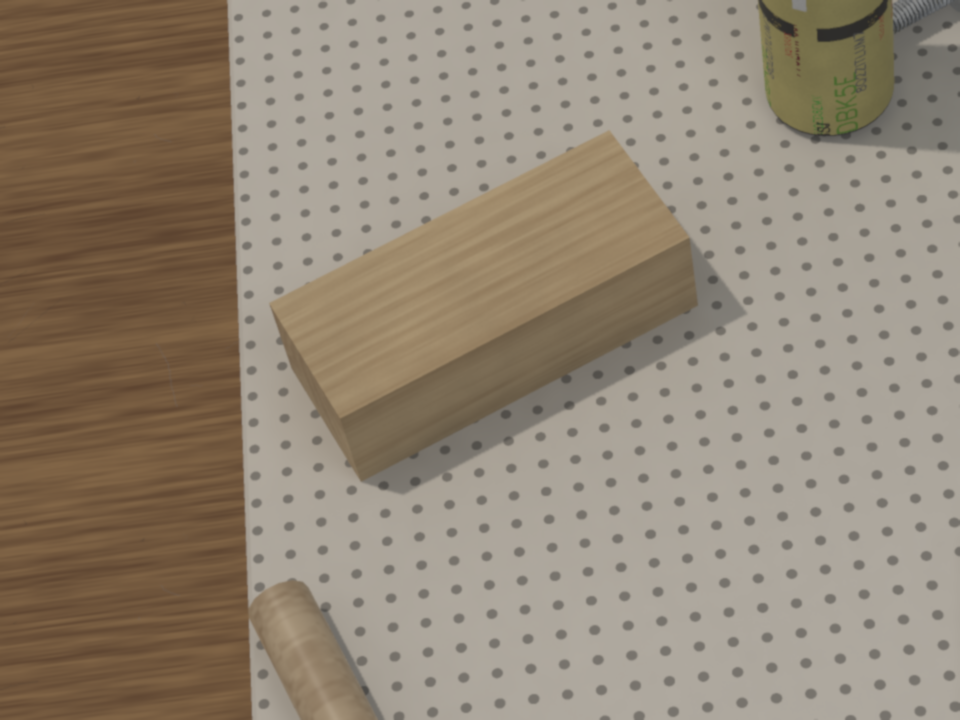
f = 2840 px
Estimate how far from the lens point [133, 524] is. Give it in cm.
197

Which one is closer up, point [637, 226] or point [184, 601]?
point [637, 226]

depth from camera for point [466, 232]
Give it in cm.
110

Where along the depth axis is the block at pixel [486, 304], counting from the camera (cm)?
108

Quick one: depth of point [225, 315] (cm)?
206

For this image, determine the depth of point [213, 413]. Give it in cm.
201

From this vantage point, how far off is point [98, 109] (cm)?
218

